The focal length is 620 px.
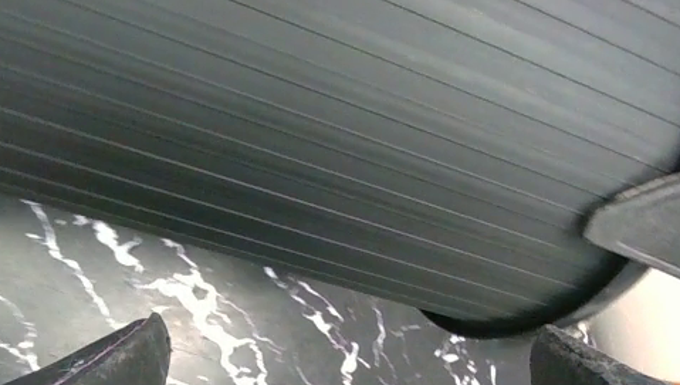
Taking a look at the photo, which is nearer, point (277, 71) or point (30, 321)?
point (277, 71)

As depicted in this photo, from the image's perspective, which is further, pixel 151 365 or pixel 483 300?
pixel 483 300

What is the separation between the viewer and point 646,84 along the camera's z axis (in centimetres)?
21.0

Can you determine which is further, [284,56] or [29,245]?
[29,245]

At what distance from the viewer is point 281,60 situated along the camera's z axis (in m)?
0.175

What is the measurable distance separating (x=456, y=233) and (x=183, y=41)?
11.2 cm

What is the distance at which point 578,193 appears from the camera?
216 millimetres

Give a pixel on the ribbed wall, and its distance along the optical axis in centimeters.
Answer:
(261, 95), 17.9 centimeters

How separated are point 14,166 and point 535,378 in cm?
16.2

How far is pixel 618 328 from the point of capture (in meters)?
0.476

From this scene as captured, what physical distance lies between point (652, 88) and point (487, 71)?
63 mm

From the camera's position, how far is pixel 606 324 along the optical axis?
1.601 ft

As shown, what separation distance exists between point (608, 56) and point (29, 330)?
0.944 ft

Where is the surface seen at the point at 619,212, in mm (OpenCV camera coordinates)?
(100, 7, 216)

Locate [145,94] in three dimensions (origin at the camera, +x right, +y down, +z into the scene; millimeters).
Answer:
(-54, -27, 175)

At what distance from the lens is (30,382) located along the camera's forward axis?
100 millimetres

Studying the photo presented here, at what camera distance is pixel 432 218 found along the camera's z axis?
0.701 feet

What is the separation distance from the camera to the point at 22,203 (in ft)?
1.010
